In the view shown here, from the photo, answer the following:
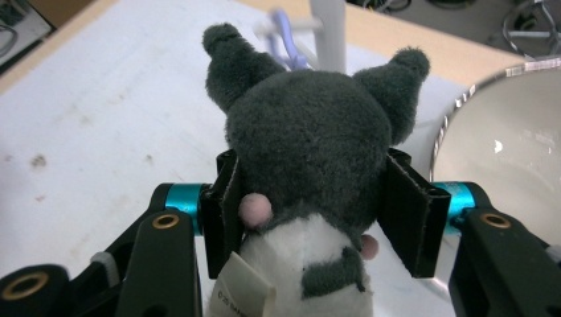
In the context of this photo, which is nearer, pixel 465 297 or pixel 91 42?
pixel 465 297

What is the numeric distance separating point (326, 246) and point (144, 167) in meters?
0.290

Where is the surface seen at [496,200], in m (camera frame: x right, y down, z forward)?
(0.170, 0.033, 0.223)

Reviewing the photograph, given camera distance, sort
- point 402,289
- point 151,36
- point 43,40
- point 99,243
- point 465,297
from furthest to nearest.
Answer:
point 43,40 → point 151,36 → point 99,243 → point 402,289 → point 465,297

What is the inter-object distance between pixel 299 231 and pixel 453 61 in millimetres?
336

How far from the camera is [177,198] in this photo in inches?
3.11

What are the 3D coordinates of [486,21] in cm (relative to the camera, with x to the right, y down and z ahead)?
(83.1, -55.1, 115.0)

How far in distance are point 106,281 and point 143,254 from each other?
0.017 metres

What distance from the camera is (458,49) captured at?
329 mm

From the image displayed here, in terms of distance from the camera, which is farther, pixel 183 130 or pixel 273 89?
pixel 183 130

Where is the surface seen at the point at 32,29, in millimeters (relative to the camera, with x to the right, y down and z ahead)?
(-1337, -695, 1545)

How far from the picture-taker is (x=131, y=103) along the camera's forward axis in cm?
36.6

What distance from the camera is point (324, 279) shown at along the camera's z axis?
0.071m

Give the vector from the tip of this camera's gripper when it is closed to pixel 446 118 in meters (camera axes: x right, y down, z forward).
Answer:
(0.094, -0.031, 0.064)

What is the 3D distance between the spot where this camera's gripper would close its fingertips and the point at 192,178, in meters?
0.210

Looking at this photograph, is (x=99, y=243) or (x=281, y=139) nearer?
(x=281, y=139)

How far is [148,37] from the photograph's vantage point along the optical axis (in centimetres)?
42.1

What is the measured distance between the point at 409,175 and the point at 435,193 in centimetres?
1.1

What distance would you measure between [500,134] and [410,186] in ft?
0.639

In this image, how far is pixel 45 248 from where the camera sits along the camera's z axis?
0.968ft

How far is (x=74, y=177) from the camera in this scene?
330 millimetres

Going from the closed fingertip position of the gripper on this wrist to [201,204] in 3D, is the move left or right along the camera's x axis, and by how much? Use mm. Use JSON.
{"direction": "left", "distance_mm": 29}

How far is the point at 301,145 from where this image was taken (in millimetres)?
83

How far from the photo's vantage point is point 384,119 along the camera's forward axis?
0.305 feet

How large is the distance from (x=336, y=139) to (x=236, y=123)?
0.033m

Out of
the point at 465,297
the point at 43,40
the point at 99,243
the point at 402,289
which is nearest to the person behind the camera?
the point at 465,297

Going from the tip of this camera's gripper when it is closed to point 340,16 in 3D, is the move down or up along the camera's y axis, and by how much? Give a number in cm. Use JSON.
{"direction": "up", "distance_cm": 8.9}
